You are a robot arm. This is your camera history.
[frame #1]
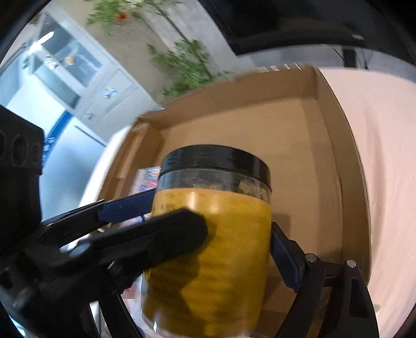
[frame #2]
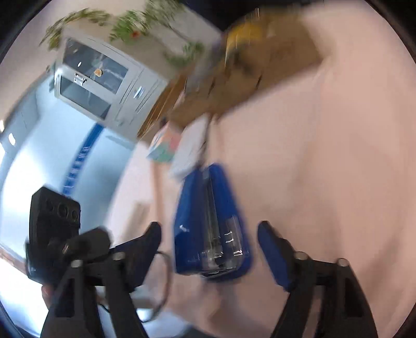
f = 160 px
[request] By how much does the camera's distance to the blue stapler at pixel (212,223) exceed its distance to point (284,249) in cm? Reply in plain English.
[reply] Roughly 7.4 cm.
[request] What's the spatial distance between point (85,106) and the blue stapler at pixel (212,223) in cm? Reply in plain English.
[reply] Just about 162.8 cm.
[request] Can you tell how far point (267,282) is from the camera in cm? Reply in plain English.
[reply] I'd say 9.6 cm.
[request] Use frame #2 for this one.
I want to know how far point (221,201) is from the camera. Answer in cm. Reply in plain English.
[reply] Roughly 15.7 cm from the viewpoint.
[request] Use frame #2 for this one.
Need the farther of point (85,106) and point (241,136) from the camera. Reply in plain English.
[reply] point (85,106)
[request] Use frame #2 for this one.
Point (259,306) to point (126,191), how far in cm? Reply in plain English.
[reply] Just about 53.5 cm.
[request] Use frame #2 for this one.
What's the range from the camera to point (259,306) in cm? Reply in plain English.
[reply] The camera is 8.8 cm from point (259,306).
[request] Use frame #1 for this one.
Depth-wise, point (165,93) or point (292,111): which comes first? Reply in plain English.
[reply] Point (292,111) is in front.
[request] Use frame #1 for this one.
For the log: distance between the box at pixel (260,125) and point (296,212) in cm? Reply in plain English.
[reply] About 14.9 cm.
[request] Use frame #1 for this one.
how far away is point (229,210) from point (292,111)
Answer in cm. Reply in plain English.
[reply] Roughly 22.8 cm in a straight line.
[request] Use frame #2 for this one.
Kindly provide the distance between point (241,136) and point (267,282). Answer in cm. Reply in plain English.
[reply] That's roughly 15.8 cm.
